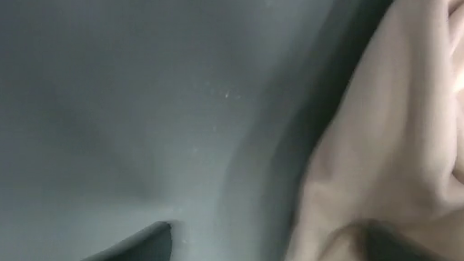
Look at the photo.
1. If the gripper were to line up with the beige t-shirt near column 406, row 173, would it shift left or right?
right
2. please estimate depth for the beige t-shirt near column 406, row 173
Report lengths in cm.
12.4
